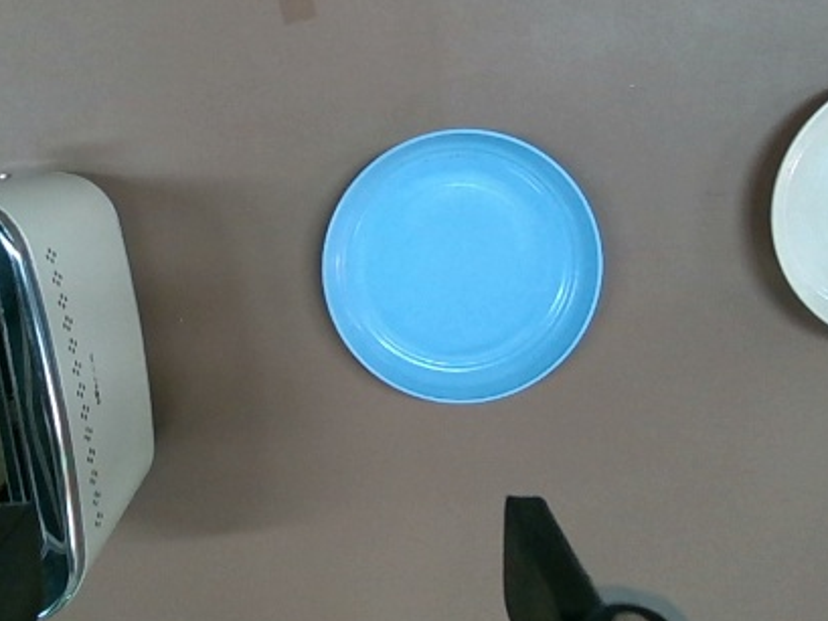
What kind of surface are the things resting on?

They are resting on a plain, flat, brownish-grey surface.

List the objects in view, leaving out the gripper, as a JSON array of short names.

["blue plate", "cream toaster", "white round dish"]

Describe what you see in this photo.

A round blue plate lies near the middle of a plain brownish surface. A cream toaster with shiny metal trim is partly in view on the left, and part of a white round dish shows at the right edge. Dark gripper parts reach in from the bottom of the photo.

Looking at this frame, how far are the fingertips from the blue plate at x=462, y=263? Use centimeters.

42.5 cm

